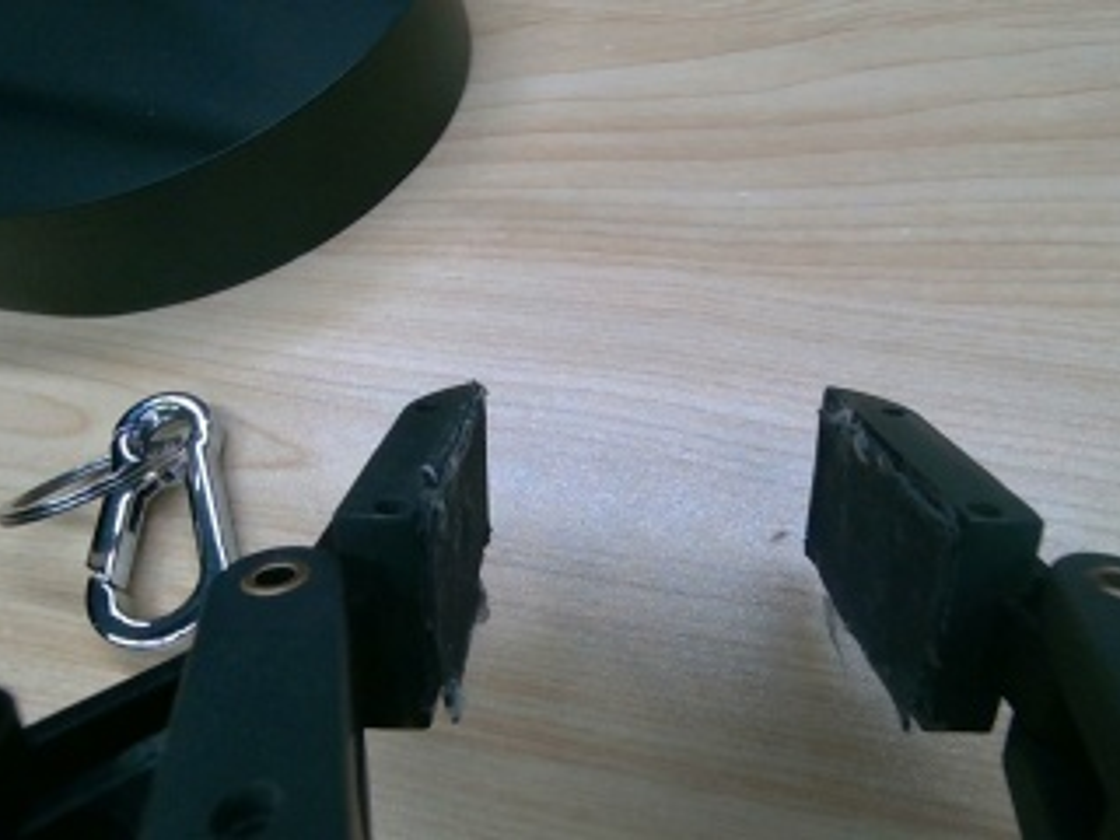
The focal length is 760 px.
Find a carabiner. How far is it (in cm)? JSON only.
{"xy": [166, 432], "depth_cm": 14.4}
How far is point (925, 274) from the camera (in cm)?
14.6
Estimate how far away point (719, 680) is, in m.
0.112
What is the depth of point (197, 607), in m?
0.122
